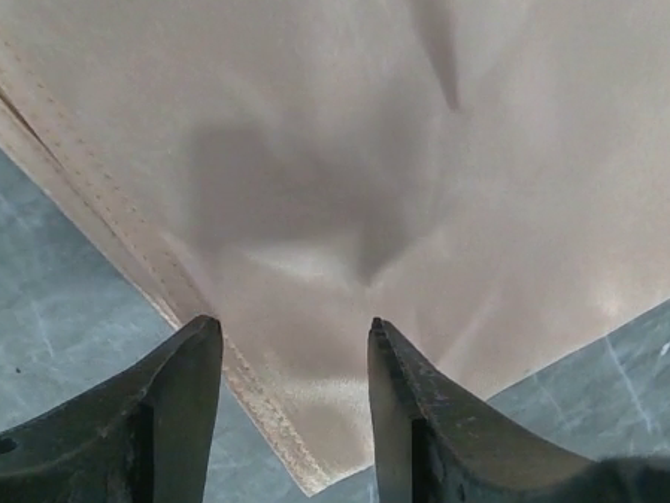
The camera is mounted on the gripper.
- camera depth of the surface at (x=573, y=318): 186 mm.
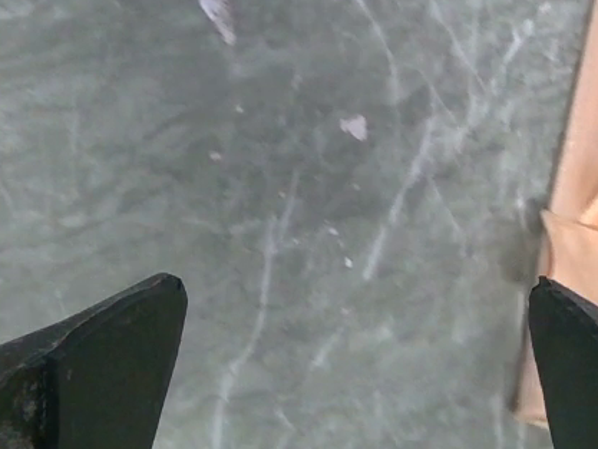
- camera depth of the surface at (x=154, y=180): 270 mm.
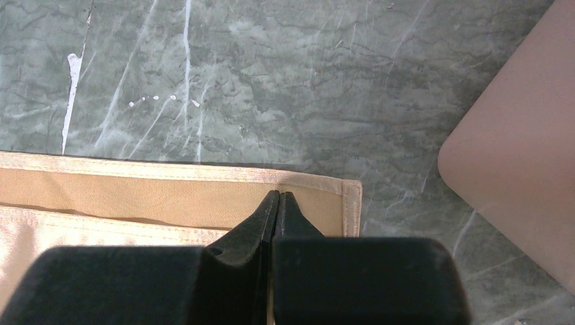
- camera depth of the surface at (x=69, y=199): 153 mm.
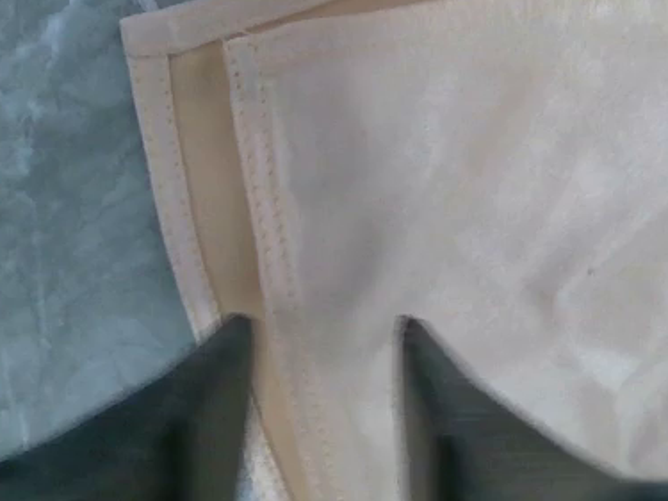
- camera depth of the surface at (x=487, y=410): 95 mm.
